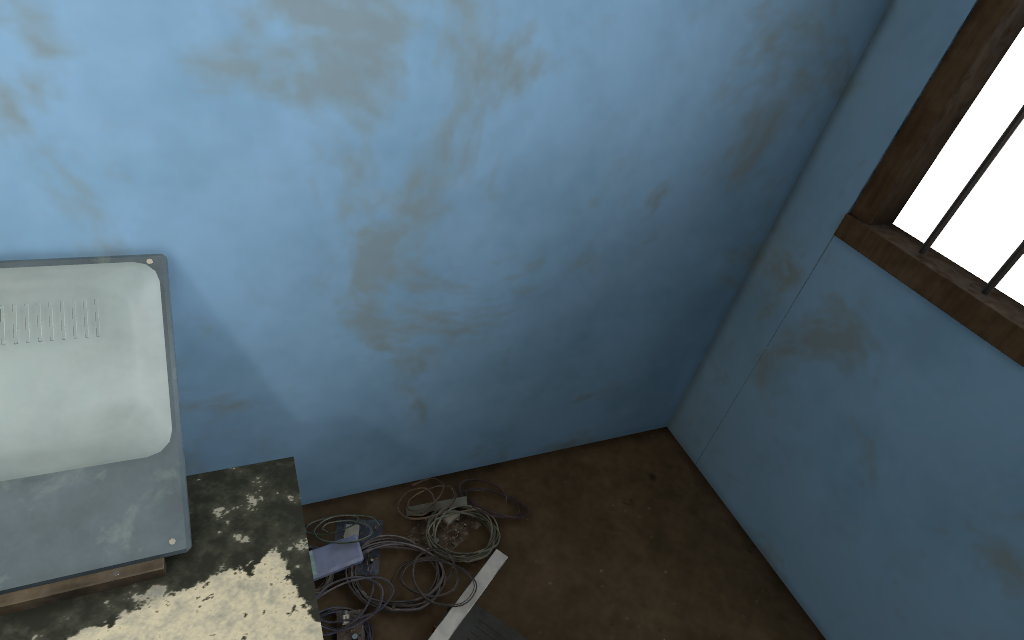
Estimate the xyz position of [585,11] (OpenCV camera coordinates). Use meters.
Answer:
(0.106, -0.447, 0.855)

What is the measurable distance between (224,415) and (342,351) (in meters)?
0.241

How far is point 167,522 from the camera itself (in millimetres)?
755

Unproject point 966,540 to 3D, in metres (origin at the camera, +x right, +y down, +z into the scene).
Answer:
(0.797, 0.387, 1.035)

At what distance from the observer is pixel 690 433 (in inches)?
65.44

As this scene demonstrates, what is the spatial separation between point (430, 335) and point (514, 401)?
0.330 metres

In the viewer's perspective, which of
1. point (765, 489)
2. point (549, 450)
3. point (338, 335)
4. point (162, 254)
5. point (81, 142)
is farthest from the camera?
point (549, 450)

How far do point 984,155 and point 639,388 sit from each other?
856mm

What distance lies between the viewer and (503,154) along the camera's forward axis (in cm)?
95.2

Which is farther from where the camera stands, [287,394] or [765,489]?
[765,489]

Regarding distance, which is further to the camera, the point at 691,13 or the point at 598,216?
the point at 598,216

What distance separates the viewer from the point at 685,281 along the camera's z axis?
134.3 centimetres

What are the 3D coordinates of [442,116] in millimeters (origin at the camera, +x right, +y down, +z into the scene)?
(-103, -301, 872)

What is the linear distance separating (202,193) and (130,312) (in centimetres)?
18.4

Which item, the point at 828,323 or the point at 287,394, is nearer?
the point at 287,394

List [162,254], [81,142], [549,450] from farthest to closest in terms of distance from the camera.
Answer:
[549,450], [162,254], [81,142]

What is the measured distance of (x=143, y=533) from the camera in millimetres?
743

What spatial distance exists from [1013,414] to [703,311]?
24.55 inches

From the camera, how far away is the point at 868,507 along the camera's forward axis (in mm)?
1197

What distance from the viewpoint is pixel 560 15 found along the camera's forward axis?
0.844 meters

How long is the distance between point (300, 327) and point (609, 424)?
2.989ft

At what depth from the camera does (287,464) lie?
0.905 m

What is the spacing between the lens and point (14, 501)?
70.1 centimetres
